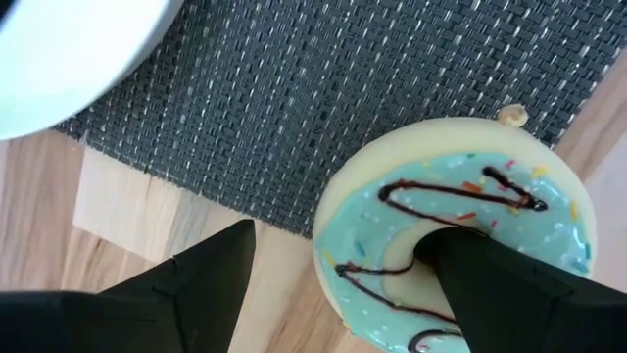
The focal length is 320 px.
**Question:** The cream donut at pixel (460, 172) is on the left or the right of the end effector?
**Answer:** right

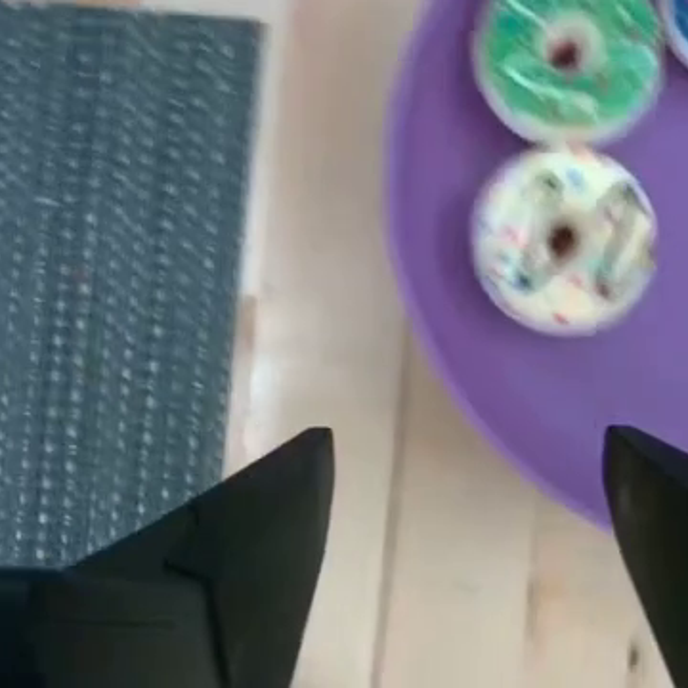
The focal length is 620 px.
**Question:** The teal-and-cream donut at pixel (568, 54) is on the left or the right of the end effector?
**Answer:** right

